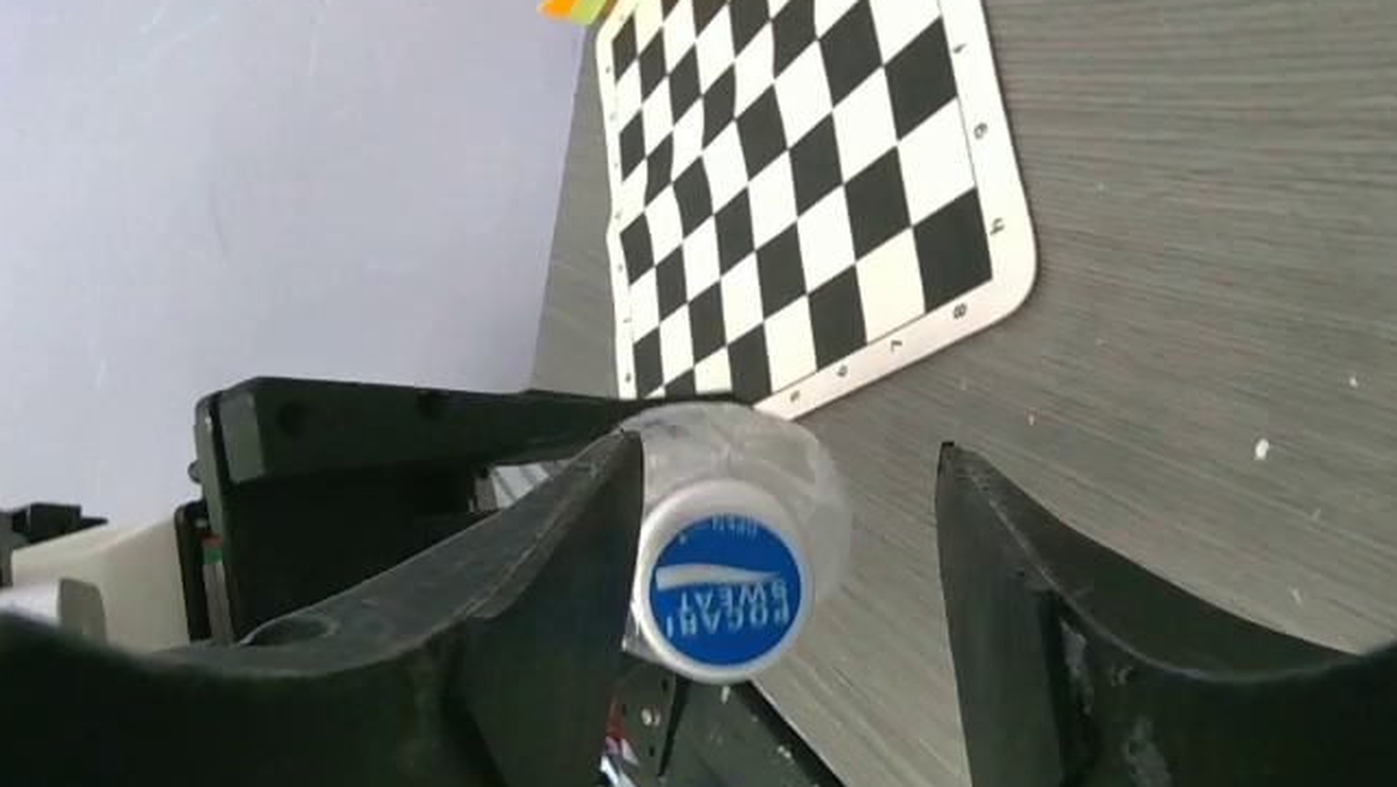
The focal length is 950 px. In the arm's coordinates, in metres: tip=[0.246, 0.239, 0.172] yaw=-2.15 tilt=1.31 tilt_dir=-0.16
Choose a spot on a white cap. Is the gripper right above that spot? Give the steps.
White cap: pixel (724, 572)
Where the gripper would land: (1317, 496)
Gap right in the image ≈ -0.010 m
Gap up in the image ≈ -0.016 m
Image right, in the arm's axes = (cos(yaw), sin(yaw)) = (cos(-2.15), sin(-2.15)) = (-0.547, -0.837)
Image up, in the arm's axes = (-sin(yaw), cos(yaw)) = (0.837, -0.547)
Move = gap right × image right + gap up × image up = -0.010 × (-0.547, -0.837) + (-0.016) × (0.837, -0.547) = (-0.008, 0.017) m
Target = tip + move = (0.246, 0.239) + (-0.008, 0.017) = (0.238, 0.256) m
Length of the move = √((-0.008)² + 0.017²) = 0.019 m
Lined up (within 0.02 m)? 0.019 < 0.02, so yes
